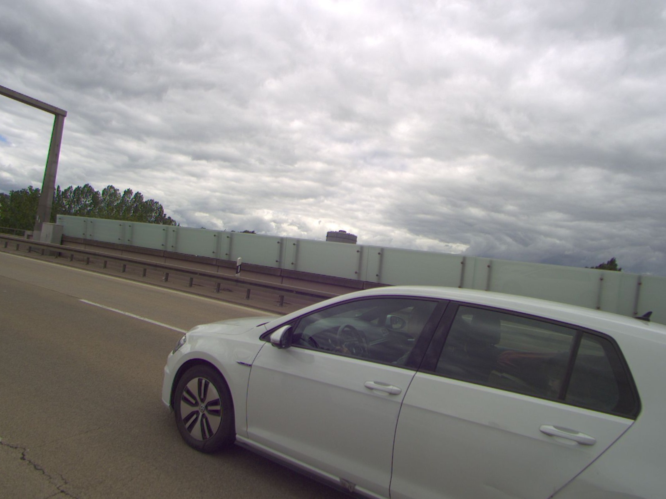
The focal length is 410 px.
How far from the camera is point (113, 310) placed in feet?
26.6

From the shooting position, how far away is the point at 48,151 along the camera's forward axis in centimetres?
2210

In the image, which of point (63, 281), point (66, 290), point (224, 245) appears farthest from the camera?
point (224, 245)

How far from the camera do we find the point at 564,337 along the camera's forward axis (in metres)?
2.16

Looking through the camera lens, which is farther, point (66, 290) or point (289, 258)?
point (289, 258)

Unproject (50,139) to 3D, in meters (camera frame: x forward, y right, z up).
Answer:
(21.97, -14.97, 5.63)

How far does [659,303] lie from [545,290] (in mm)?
2084

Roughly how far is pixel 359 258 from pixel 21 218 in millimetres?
27096

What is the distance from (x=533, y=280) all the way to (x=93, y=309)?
9.48 metres

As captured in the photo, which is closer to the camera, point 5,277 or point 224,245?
point 5,277

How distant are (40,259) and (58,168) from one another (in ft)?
21.4

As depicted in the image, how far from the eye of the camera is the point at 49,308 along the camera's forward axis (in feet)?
24.6

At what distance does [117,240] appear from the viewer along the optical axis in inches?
724

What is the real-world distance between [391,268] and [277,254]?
4.16m

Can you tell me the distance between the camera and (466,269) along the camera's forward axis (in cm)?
1042

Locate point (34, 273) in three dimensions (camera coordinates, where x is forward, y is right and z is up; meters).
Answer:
(12.80, -9.31, -0.73)

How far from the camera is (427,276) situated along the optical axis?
10925mm

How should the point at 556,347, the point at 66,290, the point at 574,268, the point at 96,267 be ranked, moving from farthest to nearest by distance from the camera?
the point at 96,267, the point at 66,290, the point at 574,268, the point at 556,347

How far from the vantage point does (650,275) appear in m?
8.43

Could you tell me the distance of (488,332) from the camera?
2410mm

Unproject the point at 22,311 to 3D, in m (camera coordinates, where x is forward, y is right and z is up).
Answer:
(6.95, -5.27, -1.01)

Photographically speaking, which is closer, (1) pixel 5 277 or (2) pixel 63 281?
(1) pixel 5 277

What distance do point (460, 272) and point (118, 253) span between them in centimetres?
1493
